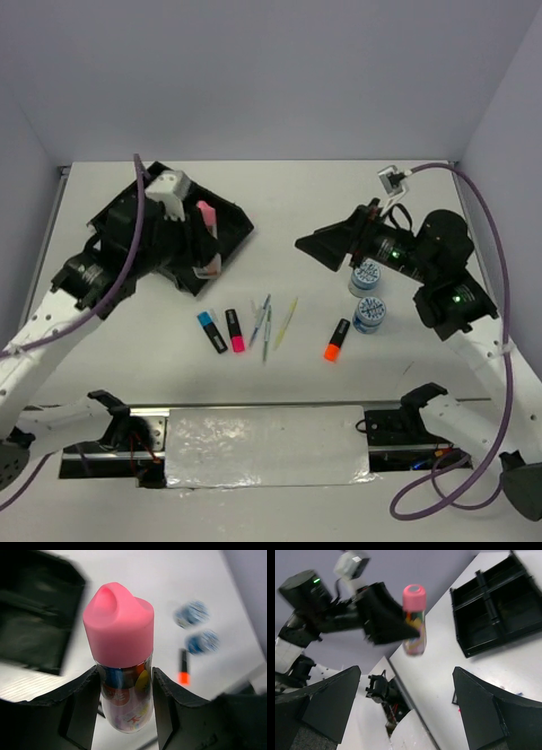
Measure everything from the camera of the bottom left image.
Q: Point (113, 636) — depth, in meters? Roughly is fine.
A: 0.08m.
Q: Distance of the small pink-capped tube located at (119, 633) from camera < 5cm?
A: Nope.
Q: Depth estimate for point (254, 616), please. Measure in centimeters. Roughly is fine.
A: 65cm.
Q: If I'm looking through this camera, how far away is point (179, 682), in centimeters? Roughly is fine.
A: 48cm.
